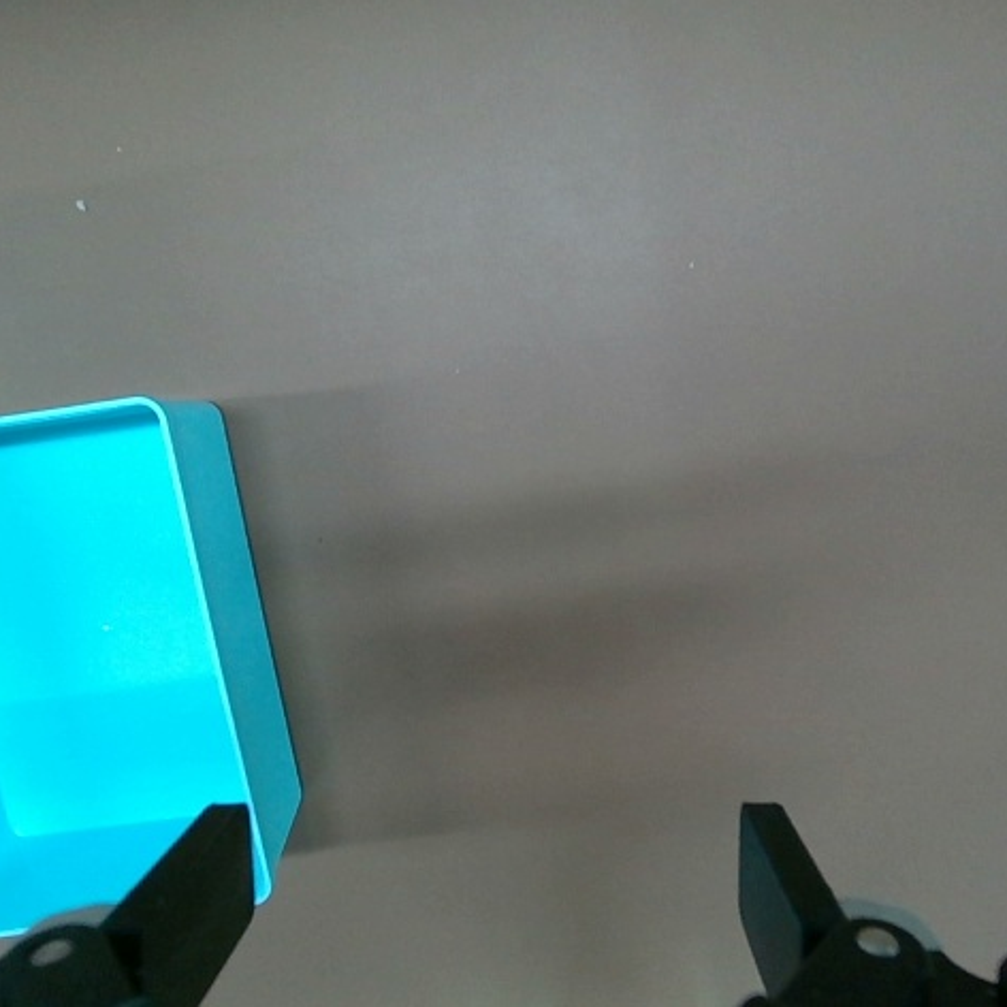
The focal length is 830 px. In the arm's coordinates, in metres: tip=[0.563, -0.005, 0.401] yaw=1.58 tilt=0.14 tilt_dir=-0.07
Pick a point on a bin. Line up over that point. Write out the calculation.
Bin: at (259, 688)
Spot straight below the gripper: (540, 463)
Gap right in the image ≈ -0.190 m
Gap up in the image ≈ -0.139 m
Image right, in the arm's axes = (cos(yaw), sin(yaw)) = (cos(1.58), sin(1.58)) = (-0.009, 1.000)
Image up, in the arm's axes = (-sin(yaw), cos(yaw)) = (-1.000, -0.009)
Move = gap right · image right + gap up · image up = -0.190 · (-0.009, 1.000) + (-0.139) · (-1.000, -0.009) = (0.141, -0.189) m
Goal = tip + move = (0.563, -0.005) + (0.141, -0.189) = (0.704, -0.194) m
Distance to move = √(0.141² + (-0.189)²) = 0.236 m
Lined up already (within 0.02 m)? 0.236 ≥ 0.02, so no
